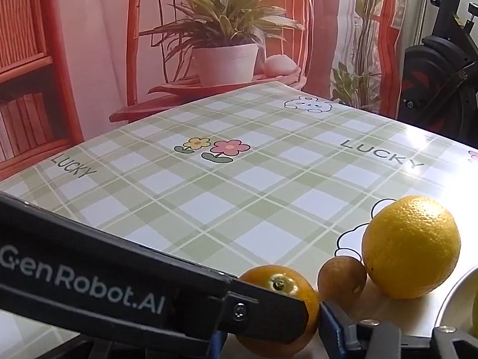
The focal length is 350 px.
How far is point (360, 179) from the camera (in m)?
0.299
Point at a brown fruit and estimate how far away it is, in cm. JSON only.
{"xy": [342, 278], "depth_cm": 17.3}
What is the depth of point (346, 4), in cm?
73.3
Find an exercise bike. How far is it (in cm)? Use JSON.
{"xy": [445, 70], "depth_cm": 95.1}
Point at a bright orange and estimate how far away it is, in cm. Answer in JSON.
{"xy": [277, 278], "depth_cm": 13.9}
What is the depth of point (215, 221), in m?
0.250
